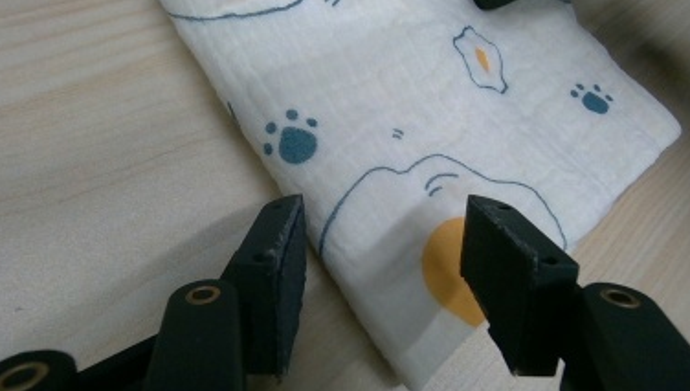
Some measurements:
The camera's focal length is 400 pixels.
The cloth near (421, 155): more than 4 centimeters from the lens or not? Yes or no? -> Yes.
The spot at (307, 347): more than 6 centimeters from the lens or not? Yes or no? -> Yes.
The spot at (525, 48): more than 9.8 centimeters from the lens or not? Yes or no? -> Yes.
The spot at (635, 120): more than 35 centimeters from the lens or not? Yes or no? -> No.
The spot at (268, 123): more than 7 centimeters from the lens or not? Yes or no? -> Yes.
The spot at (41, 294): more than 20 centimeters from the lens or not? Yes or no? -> No.
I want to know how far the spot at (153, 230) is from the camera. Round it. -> 11 centimeters.
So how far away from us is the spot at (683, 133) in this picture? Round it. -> 18 centimeters.
